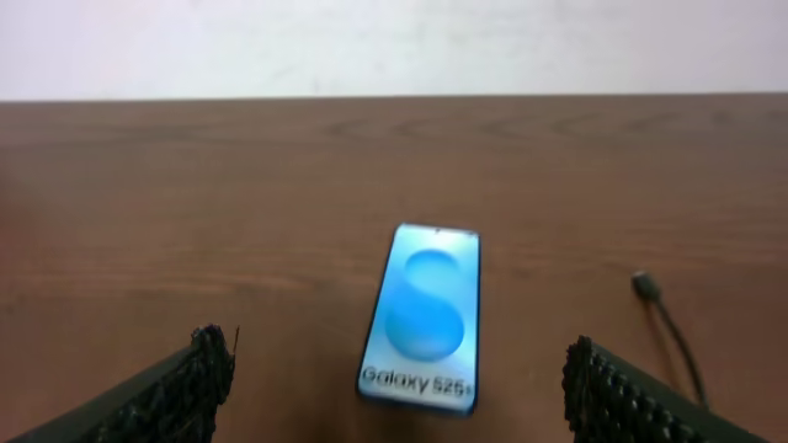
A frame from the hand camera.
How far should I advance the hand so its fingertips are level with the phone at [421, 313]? 15.6 cm in the pointing direction.
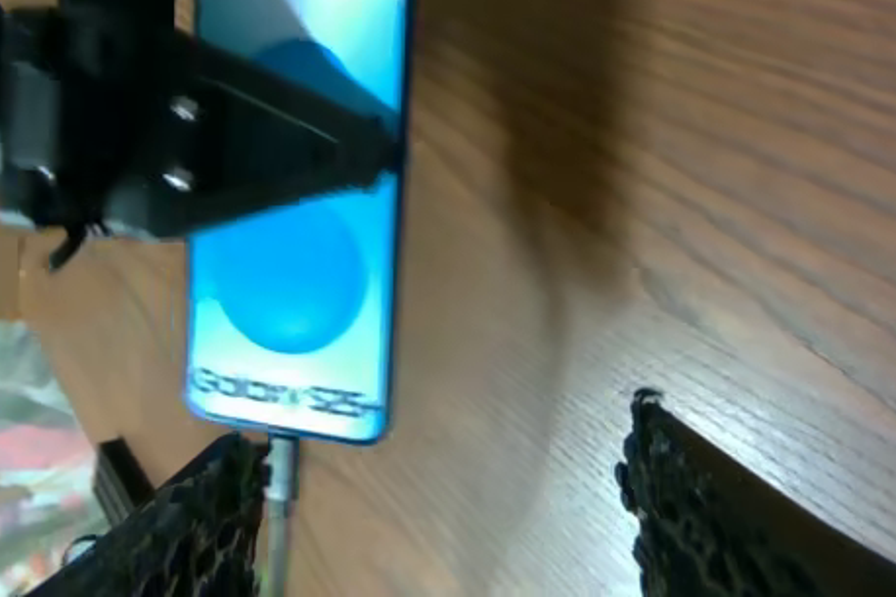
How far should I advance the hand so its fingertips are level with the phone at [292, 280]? 11.0 cm in the pointing direction.
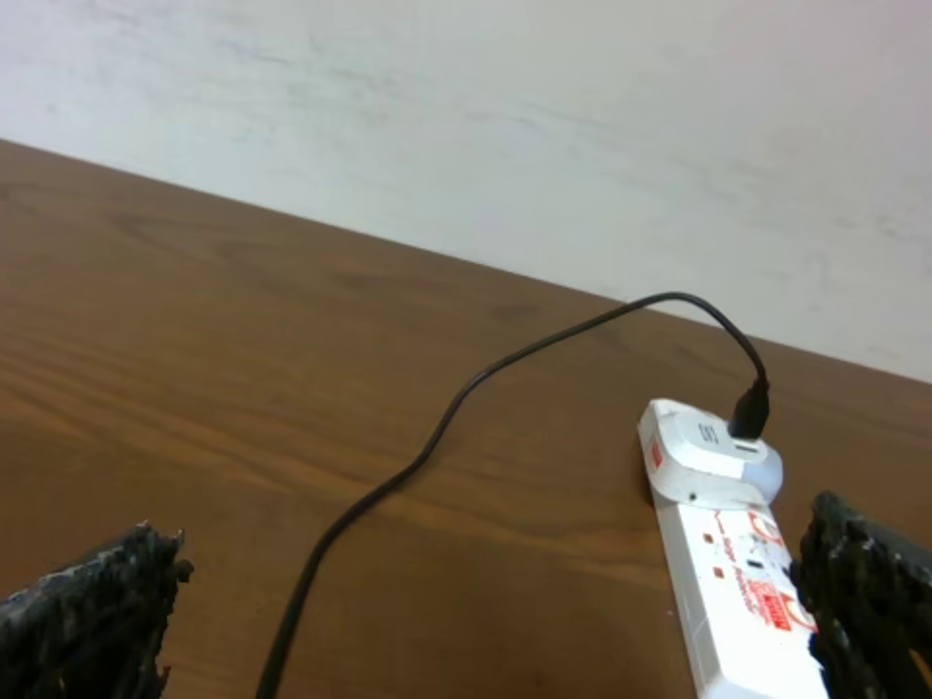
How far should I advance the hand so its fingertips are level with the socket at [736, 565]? 16.1 cm in the pointing direction.
